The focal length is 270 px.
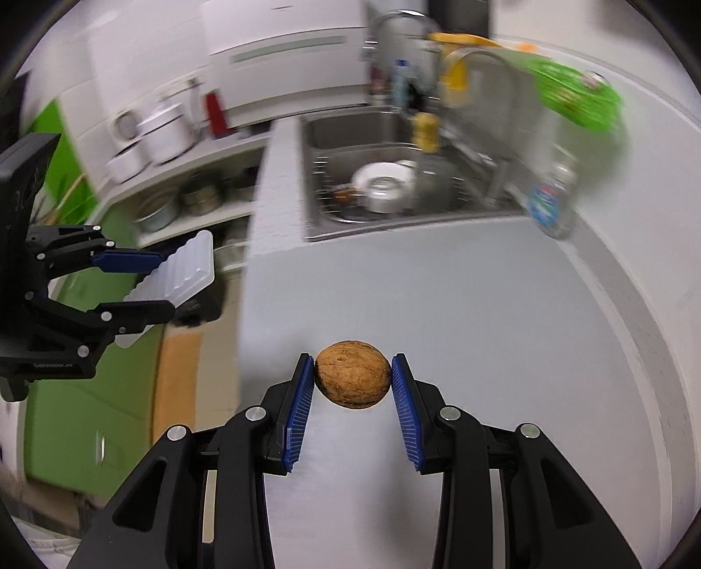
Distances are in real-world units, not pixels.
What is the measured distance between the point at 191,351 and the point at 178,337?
15.1cm

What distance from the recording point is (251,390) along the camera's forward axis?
0.840 ft

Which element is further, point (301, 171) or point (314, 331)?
point (301, 171)

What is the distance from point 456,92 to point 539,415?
49.6 centimetres

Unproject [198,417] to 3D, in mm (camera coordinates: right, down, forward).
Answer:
(-710, 551, 1004)

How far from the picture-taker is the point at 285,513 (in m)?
0.180

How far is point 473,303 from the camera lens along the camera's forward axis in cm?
30.2

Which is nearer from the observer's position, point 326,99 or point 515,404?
point 515,404

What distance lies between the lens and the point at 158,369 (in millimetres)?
1149

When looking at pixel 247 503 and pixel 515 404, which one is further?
pixel 515 404

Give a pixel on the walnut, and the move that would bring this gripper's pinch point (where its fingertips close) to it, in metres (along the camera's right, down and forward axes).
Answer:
(353, 379), offset (-0.001, -0.002, -0.020)

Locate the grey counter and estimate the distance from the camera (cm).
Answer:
(438, 284), 32.2 cm

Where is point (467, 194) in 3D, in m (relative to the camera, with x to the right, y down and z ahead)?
(0.223, -0.201, 0.458)

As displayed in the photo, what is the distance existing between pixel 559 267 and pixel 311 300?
1.234 ft

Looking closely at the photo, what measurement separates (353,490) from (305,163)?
602 mm

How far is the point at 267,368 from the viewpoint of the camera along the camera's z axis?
0.271m

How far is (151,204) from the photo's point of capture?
1.175 meters

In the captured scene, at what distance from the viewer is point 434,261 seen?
0.345m

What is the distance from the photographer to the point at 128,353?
3.062ft
